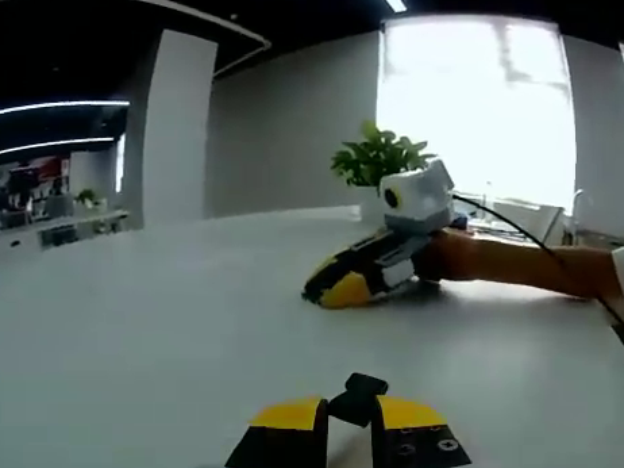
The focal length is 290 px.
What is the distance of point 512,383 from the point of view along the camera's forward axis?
5.79 inches

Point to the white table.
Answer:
[99,360]

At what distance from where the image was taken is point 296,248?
57.2 cm

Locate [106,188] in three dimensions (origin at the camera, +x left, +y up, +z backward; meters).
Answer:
(4.198, 1.038, -4.691)

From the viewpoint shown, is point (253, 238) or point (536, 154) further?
point (536, 154)

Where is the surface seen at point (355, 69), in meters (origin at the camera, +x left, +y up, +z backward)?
(-0.371, 1.566, -2.380)

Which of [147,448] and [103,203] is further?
[103,203]

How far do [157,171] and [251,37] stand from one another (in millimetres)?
1698

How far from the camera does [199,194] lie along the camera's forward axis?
2846 millimetres

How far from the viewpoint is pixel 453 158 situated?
2.086 m

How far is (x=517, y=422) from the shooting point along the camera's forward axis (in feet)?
0.360

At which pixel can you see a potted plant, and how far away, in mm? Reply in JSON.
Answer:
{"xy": [369, 154], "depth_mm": 956}

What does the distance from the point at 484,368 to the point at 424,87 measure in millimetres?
2529

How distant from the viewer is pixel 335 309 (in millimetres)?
289

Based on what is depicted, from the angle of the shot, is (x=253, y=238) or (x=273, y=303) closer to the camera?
(x=273, y=303)

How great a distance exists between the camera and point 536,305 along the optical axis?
279mm

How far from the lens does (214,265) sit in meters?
0.444

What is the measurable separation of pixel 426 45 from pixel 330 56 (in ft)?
3.108

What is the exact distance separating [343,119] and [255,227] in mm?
2028
